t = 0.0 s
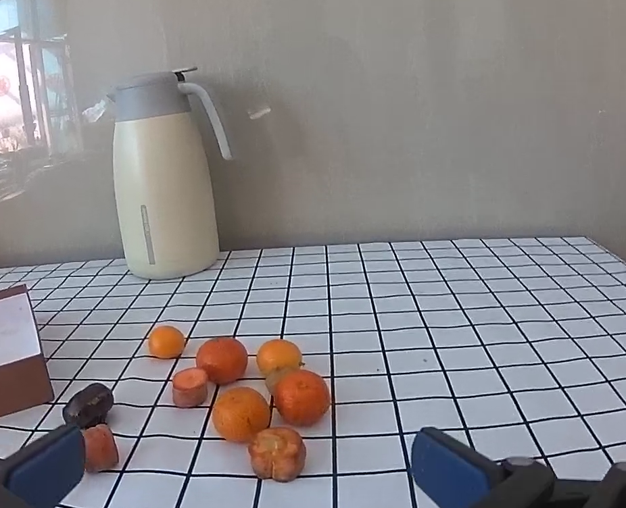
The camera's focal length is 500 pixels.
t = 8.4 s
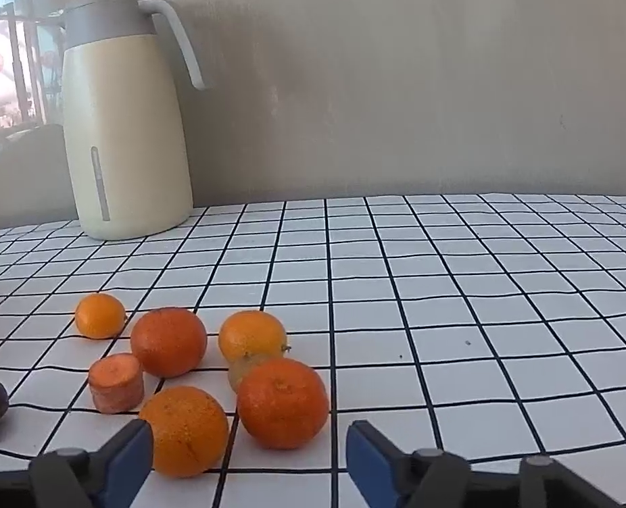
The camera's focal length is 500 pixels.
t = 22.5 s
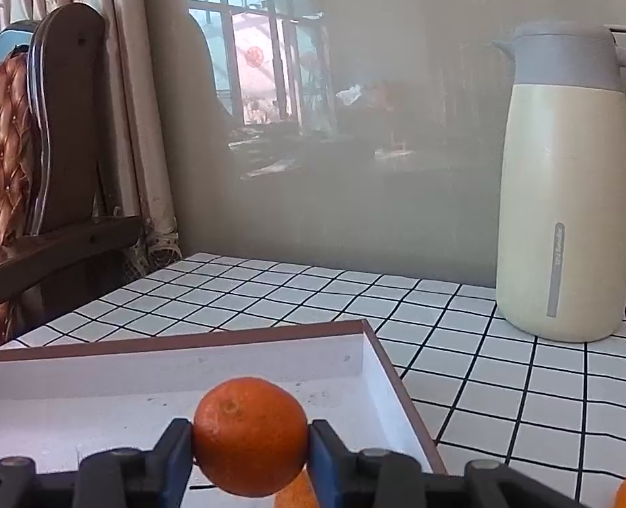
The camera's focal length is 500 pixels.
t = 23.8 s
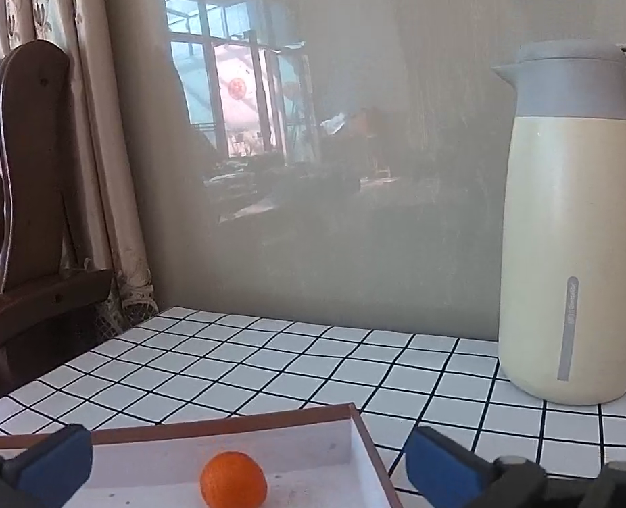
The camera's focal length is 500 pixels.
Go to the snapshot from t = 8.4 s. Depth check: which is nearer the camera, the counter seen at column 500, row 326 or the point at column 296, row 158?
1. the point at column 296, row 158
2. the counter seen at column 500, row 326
2
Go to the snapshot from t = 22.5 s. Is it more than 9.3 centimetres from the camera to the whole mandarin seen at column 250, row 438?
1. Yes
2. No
1
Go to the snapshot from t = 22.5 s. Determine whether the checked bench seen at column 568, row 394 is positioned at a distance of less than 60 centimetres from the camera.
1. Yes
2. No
1
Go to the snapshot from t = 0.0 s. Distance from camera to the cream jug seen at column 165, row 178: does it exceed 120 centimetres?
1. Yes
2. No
2
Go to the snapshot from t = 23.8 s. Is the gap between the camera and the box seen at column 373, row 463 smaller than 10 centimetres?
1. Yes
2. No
2
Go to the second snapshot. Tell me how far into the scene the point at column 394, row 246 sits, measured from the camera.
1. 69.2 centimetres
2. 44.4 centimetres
2
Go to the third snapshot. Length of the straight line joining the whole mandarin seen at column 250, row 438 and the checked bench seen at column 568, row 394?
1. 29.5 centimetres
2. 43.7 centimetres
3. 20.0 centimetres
1
